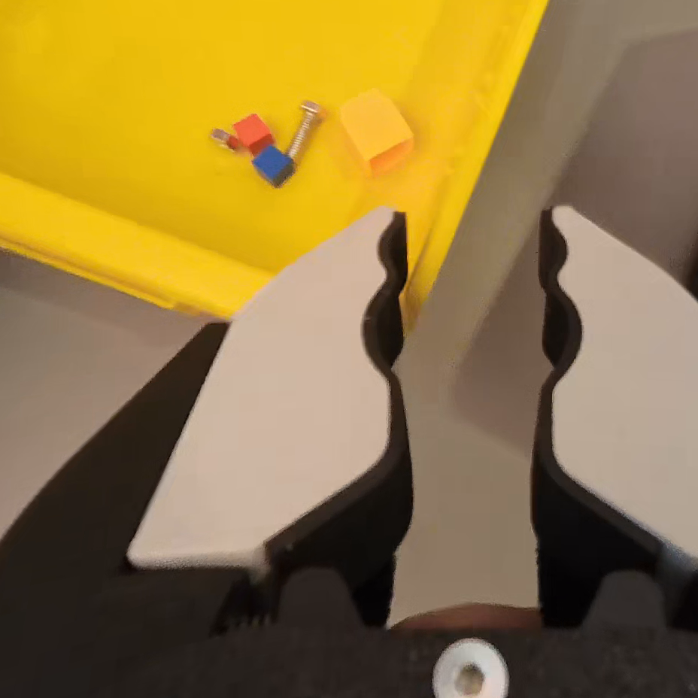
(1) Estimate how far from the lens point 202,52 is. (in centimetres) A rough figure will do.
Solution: 24 cm
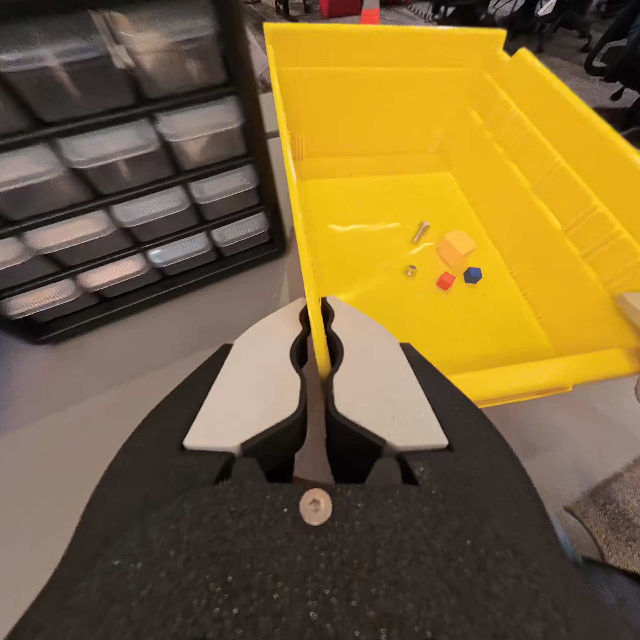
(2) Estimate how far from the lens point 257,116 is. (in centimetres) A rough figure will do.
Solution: 19 cm
